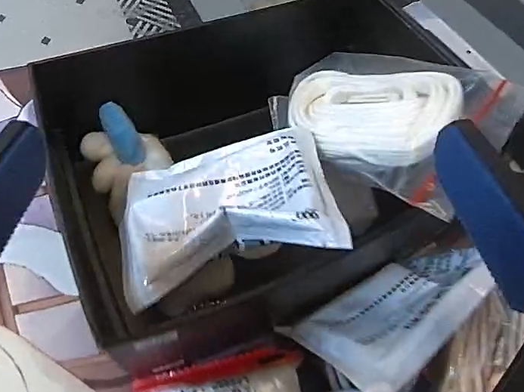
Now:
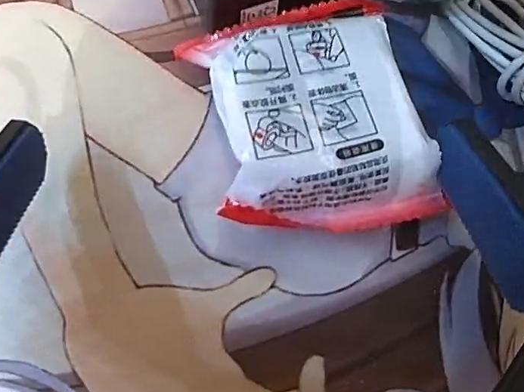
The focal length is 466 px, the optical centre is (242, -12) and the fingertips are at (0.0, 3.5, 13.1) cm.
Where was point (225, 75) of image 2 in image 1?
out of view
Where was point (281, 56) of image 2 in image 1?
out of view
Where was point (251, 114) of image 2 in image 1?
out of view
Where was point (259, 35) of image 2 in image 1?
out of view
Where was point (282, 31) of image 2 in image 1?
[209, 390]
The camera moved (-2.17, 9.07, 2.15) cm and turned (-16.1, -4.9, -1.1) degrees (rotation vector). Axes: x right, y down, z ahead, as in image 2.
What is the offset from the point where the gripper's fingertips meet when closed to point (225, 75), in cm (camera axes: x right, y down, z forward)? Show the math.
In image 1: out of view, so can't triangulate
Depth ≈ 12.1 cm
Right of the camera = (x − centre x) × depth ÷ focal length = (225 − 242) × 12.1 ÷ 466 = -0.4 cm
Down from the camera = (y − centre y) × depth ÷ focal length = (75 − (-12)) × 12.1 ÷ 466 = 2.3 cm
Offset = (right, down, depth) − fingertips = (-0.4, 2.3, 12.1) − (0.0, 3.5, 13.1) = (-0.4, -1.2, -1.0) cm
Between the fingers? maybe
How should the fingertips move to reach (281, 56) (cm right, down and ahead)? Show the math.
In image 1: out of view, so can't triangulate
Depth ≈ 12.2 cm
Right of the camera = (x − centre x) × depth ÷ focal length = (281 − 242) × 12.2 ÷ 466 = 1.0 cm
Down from the camera = (y − centre y) × depth ÷ focal length = (56 − (-12)) × 12.2 ÷ 466 = 1.8 cm
Offset = (right, down, depth) − fingertips = (1.0, 1.8, 12.2) − (0.0, 3.5, 13.1) = (1.0, -1.7, -0.9) cm
Between the fingers? no
